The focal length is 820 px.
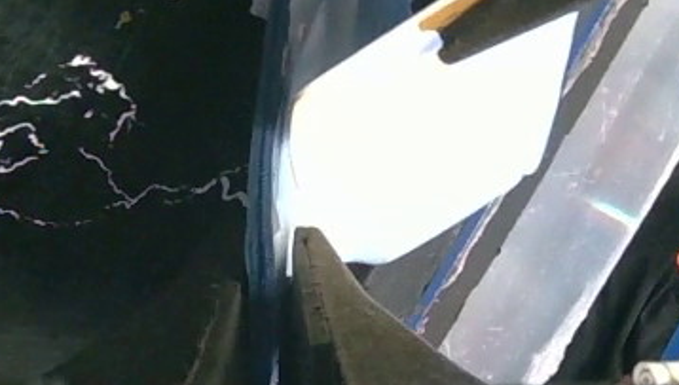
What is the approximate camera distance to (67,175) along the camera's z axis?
5.12 inches

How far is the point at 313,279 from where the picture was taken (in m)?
0.110

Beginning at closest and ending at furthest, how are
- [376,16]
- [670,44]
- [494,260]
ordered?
1. [376,16]
2. [494,260]
3. [670,44]

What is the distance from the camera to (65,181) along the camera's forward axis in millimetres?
131

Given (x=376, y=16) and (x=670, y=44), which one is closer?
(x=376, y=16)

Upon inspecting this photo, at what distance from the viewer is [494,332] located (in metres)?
0.483

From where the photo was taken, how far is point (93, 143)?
131mm

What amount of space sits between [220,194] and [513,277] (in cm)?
30.2

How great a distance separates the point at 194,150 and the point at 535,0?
0.235ft

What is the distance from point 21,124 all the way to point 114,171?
2.5 cm

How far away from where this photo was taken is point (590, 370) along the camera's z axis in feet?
3.206

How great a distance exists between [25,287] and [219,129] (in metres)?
0.047

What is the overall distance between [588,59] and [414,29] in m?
0.221

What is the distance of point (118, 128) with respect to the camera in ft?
0.441

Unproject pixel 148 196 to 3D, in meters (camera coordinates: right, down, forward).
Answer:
(-0.036, 0.001, 0.151)

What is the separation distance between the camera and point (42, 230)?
13.2 cm

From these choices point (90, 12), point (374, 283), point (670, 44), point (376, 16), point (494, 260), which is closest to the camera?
point (90, 12)

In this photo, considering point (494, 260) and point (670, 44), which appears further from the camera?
point (670, 44)

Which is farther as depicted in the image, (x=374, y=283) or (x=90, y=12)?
(x=374, y=283)

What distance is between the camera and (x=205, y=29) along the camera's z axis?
0.139 m

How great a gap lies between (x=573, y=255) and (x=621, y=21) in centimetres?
25.2

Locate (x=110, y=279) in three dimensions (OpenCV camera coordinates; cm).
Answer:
(-4.4, 1.7, 15.5)

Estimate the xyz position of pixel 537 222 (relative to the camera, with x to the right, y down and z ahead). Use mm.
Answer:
(99, 15, 422)
